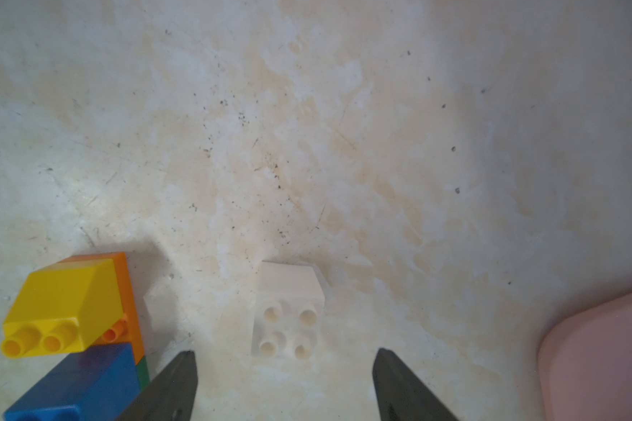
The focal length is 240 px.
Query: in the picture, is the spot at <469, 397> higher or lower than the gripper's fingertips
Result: lower
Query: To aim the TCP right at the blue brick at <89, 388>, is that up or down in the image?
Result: down
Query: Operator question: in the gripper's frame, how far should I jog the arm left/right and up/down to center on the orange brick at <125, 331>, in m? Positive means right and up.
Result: -0.095, -0.032
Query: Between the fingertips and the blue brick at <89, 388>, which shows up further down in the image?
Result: the blue brick at <89, 388>
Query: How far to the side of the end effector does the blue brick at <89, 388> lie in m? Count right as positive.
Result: -0.097
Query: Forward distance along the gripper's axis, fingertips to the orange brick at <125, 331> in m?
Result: 0.034
